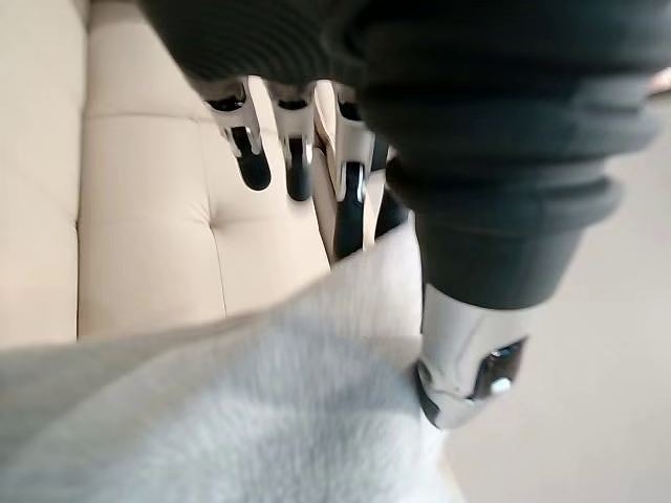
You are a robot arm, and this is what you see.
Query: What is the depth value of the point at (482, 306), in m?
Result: 0.067
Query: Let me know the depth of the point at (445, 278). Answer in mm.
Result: 68
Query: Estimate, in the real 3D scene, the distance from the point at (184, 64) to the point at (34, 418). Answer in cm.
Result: 18.3
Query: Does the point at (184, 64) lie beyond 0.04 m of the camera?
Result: yes
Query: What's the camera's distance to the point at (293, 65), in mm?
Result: 67
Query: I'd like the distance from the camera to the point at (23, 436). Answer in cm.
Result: 14.6
